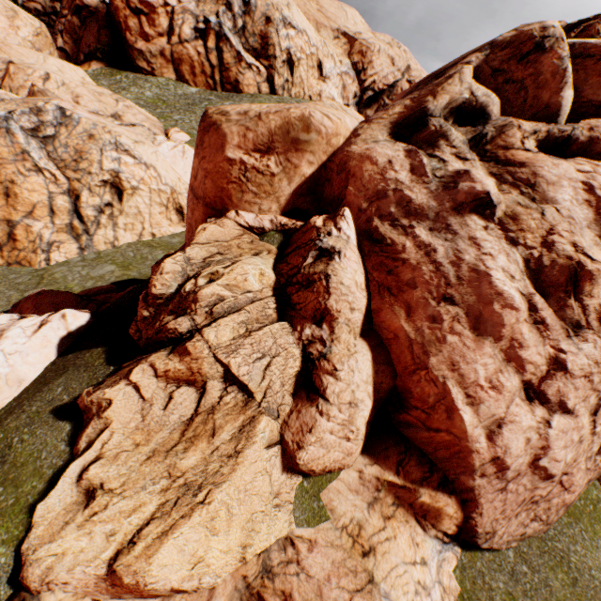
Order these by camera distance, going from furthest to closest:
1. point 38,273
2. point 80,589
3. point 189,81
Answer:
point 189,81
point 38,273
point 80,589

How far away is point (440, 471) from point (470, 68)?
9.13 meters

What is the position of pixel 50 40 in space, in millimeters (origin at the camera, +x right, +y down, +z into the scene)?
(-32428, -33644, 38938)

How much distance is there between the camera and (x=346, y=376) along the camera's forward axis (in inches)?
229

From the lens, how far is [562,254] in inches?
221

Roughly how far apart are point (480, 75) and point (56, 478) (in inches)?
520

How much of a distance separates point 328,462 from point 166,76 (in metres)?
61.6

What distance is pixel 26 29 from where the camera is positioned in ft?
120

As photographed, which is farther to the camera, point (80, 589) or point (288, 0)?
point (288, 0)

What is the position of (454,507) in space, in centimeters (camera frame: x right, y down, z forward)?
(277, 371, 538)

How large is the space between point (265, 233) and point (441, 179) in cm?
423

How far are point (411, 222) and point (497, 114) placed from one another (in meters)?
3.99

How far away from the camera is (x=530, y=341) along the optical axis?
5441 millimetres

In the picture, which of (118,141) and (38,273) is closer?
(38,273)

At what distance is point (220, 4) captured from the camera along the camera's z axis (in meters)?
45.9

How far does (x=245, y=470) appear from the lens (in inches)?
205

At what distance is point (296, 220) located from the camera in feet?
25.0

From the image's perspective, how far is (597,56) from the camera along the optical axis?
851cm

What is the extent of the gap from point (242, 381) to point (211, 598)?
325 cm

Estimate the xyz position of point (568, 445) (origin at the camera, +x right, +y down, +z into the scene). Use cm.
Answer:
(474, 257, 532)

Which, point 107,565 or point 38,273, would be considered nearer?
point 107,565

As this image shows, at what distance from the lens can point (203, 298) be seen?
591 centimetres

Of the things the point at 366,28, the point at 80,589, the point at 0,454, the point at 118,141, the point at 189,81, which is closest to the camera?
the point at 80,589
